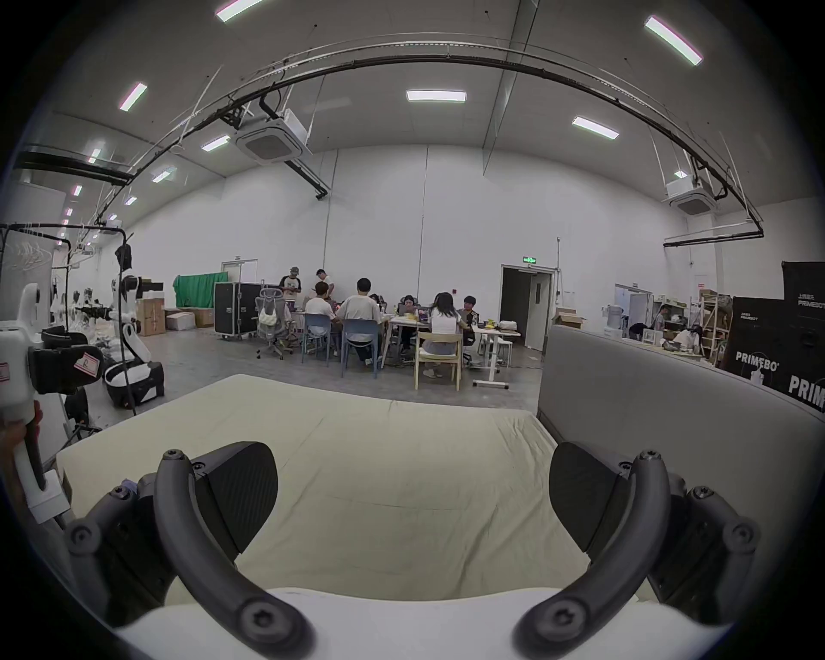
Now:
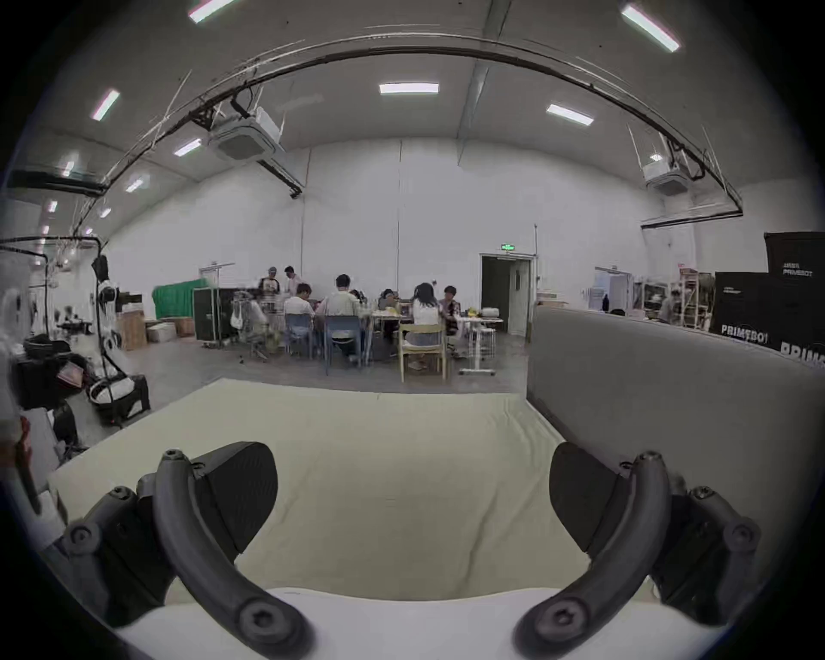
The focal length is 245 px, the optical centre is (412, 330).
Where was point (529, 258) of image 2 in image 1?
[550, 272]
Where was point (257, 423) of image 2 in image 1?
[267, 420]
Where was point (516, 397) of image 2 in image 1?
[526, 413]
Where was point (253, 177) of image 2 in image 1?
[280, 177]
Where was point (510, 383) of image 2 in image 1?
[523, 397]
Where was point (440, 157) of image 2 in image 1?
[466, 166]
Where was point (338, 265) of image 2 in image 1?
[360, 269]
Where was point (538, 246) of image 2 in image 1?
[560, 260]
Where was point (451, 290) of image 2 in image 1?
[471, 300]
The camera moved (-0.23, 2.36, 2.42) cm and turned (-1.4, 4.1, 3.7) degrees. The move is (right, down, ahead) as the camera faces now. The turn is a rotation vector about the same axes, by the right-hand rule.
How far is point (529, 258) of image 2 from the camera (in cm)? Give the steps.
Match in image 1: (550, 272)
Lens distortion: too large to triangulate
Depth by eye ≈ 586.5 cm
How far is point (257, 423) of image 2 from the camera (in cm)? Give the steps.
Match in image 1: (267, 420)
Lens distortion: too large to triangulate
Depth by eye ≈ 90.7 cm
